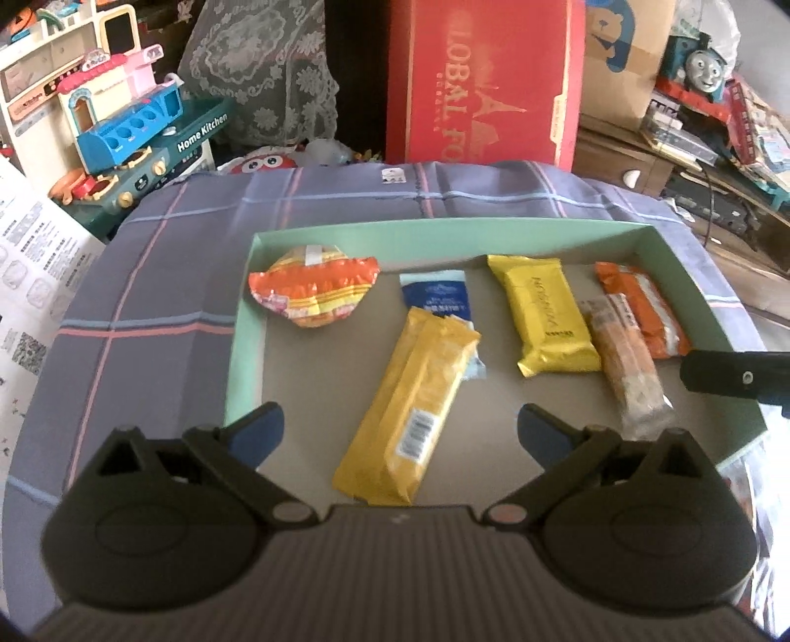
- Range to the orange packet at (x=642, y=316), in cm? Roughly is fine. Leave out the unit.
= 28
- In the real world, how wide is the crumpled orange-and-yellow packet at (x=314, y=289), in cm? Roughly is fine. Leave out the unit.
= 7
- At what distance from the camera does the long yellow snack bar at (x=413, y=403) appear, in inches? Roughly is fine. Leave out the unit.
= 9
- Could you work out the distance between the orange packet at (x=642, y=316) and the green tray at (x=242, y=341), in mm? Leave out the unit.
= 324
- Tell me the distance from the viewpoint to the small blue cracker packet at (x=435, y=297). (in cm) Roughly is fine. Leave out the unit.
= 29
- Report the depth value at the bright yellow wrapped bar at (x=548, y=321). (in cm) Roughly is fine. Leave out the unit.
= 27
